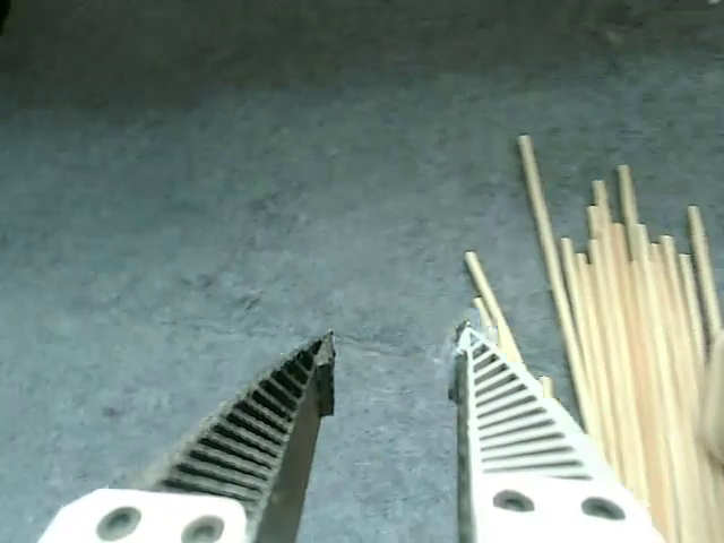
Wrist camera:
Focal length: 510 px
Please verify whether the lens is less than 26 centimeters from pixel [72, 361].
no
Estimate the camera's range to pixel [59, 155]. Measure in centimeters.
approx. 40.3 centimeters
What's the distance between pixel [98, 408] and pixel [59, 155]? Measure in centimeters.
approx. 20.3 centimeters
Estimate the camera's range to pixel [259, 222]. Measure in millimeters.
approx. 351 millimeters
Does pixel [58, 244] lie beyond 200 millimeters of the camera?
yes
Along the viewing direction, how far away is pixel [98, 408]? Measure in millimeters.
approx. 343 millimeters
